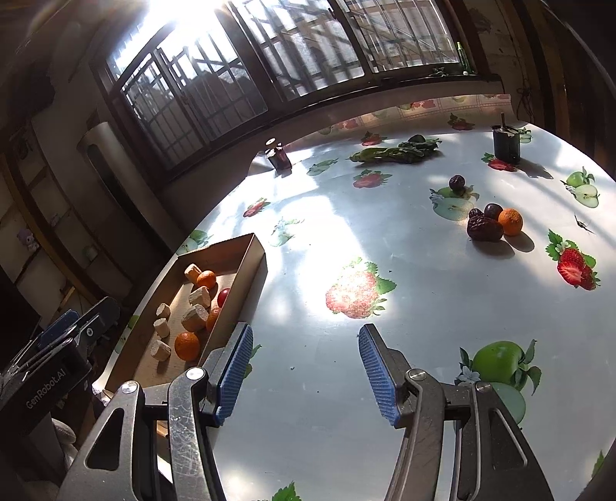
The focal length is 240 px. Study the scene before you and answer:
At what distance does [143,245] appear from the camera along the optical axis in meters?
1.68

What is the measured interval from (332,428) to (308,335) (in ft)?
0.31

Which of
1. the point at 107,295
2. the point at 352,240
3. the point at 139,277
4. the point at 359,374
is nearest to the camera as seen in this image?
the point at 359,374

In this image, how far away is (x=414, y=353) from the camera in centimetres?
16.4

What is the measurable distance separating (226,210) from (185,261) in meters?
0.22

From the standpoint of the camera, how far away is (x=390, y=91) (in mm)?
910

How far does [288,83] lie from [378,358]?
61.41 inches

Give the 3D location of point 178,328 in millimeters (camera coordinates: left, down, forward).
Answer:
(187, 92, 309)

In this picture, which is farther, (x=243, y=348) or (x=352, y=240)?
(x=352, y=240)

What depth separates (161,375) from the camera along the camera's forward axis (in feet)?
0.83

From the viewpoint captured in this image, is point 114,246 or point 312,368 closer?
point 312,368

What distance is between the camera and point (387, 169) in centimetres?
40.7

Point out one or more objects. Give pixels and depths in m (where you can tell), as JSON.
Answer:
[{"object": "black cup", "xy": [506, 143]}, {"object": "small dark jar", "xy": [278, 156], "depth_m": 0.662}, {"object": "table", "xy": [424, 308], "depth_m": 0.188}]

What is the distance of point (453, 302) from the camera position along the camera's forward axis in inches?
7.01

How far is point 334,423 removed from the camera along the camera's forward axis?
0.15m

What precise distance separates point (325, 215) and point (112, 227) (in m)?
1.94

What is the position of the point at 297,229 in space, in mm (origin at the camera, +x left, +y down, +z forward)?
(12, -58, 373)

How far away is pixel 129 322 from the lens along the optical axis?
353mm
